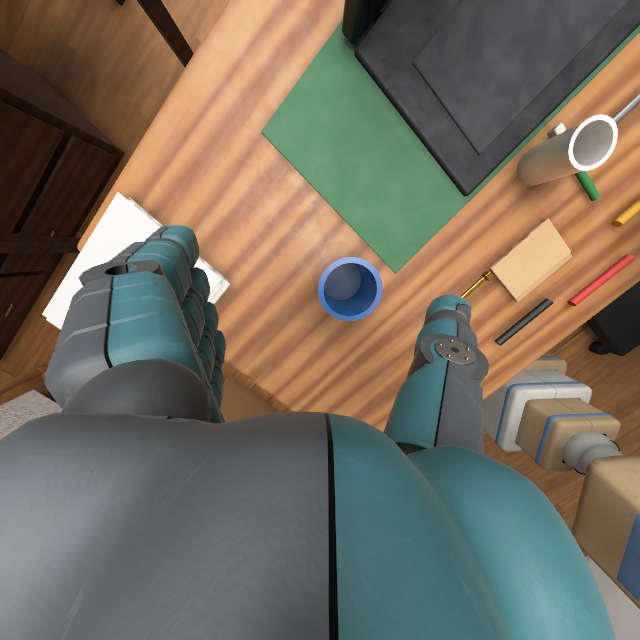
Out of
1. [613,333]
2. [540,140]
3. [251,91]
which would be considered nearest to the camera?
[251,91]

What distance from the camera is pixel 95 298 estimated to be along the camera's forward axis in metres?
0.065

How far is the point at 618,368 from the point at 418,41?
210.8 centimetres

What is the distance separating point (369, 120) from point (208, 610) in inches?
20.52

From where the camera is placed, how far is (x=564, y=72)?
36.1 centimetres

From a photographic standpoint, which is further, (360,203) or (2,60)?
(2,60)

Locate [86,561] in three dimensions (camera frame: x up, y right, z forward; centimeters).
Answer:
(-2.5, -2.4, 2.4)

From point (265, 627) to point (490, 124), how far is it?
0.576 meters

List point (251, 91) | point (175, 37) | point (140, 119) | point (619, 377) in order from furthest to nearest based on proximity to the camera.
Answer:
point (619, 377) > point (140, 119) > point (175, 37) > point (251, 91)

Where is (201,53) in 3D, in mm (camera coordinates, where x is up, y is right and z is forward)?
(421, -187, 357)

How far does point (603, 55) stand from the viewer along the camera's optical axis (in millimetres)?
355

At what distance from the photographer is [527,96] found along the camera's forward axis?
36.5 cm

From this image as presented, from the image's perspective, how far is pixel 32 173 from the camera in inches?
30.88

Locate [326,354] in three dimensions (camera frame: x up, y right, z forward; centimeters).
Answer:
(-7.8, 1.5, 51.2)

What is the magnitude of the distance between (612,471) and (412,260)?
2.033 feet

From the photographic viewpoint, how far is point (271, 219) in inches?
16.87

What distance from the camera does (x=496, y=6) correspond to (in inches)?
13.10

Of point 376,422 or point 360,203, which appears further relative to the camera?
point 376,422

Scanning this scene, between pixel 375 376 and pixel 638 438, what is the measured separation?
239.3cm

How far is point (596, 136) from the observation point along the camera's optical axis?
0.336 meters

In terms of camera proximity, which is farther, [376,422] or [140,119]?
[140,119]

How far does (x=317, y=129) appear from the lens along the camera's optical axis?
385mm
